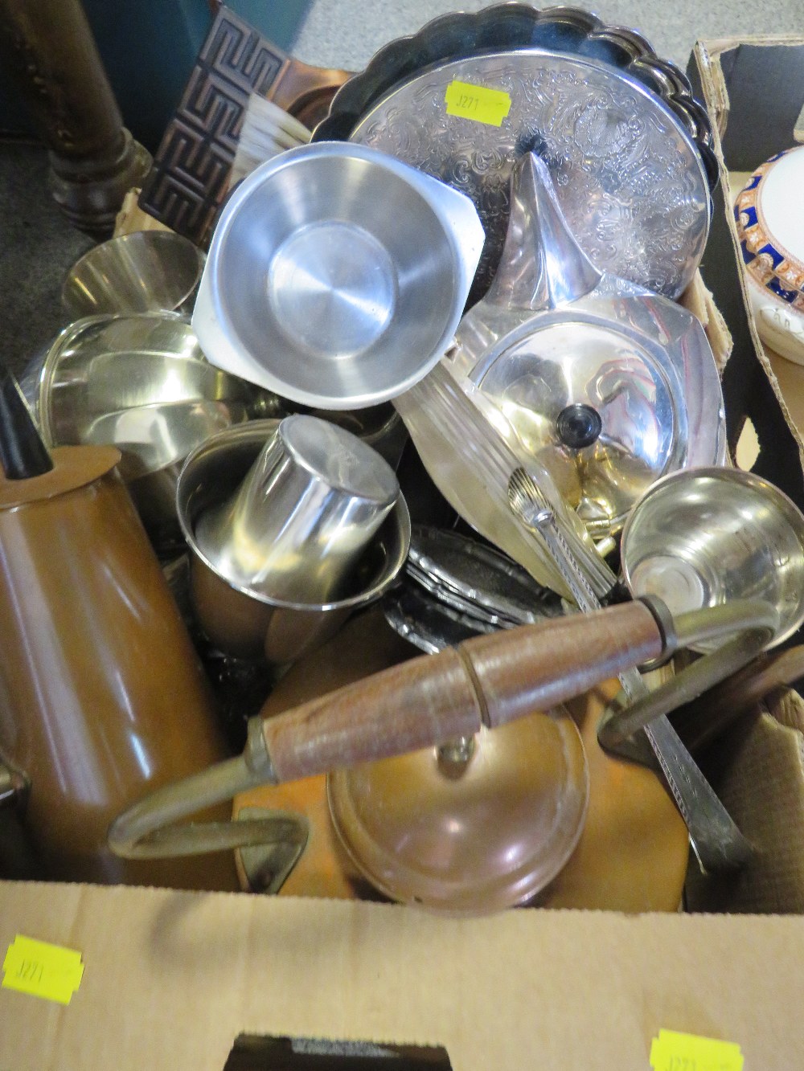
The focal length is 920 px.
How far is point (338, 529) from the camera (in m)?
0.384
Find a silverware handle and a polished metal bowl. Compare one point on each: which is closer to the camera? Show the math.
Silverware handle: at (698, 803), depth ≈ 39.1 cm
Polished metal bowl: at (337, 275), depth ≈ 47.3 cm
Depths: 39.1 < 47.3
Closer to the camera: silverware handle
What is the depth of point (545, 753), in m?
0.369
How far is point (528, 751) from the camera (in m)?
0.367
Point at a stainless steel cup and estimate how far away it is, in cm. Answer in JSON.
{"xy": [247, 604], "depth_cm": 40.8}
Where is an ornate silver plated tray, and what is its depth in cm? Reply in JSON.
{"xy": [581, 154], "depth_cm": 48.5}
